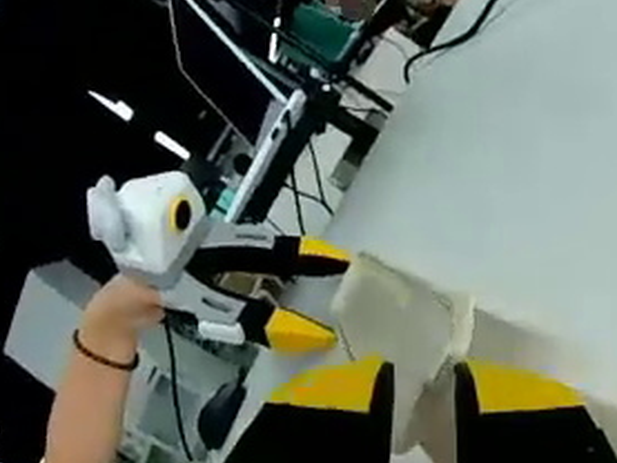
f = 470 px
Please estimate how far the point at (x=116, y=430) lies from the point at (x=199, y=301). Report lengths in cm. 17.0 centimetres.
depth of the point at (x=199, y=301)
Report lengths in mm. 340 millimetres.
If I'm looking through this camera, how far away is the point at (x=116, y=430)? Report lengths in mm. 379 millimetres.
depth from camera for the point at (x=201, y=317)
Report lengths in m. 0.334 metres.
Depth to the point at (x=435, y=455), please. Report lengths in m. 0.148 metres.
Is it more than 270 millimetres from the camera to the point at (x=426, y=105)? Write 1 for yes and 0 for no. 1
